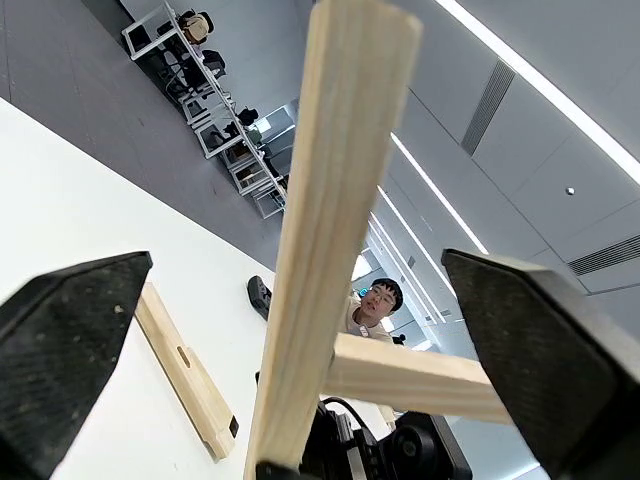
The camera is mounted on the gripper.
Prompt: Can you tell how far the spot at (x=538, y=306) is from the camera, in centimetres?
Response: Roughly 5.8 centimetres from the viewpoint.

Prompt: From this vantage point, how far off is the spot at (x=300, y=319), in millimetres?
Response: Looks like 103 millimetres.

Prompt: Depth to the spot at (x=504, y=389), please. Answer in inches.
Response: Approximately 2.7 inches.

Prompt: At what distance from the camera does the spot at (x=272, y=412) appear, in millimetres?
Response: Its depth is about 122 millimetres.

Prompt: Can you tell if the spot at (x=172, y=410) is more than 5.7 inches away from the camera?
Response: yes

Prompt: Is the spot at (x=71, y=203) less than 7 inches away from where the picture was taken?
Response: no

